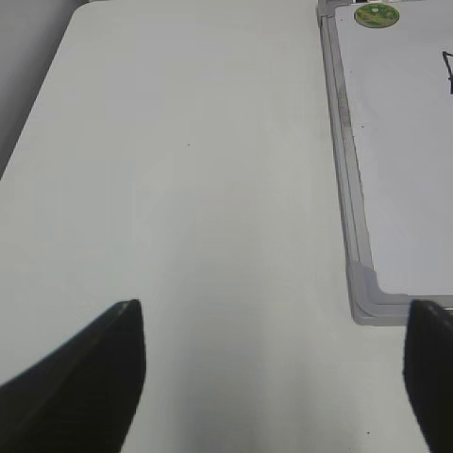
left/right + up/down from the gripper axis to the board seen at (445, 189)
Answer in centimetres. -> 16.7 centimetres to the right, 5.7 centimetres down
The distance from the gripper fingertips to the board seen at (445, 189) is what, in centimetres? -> About 35.1 centimetres
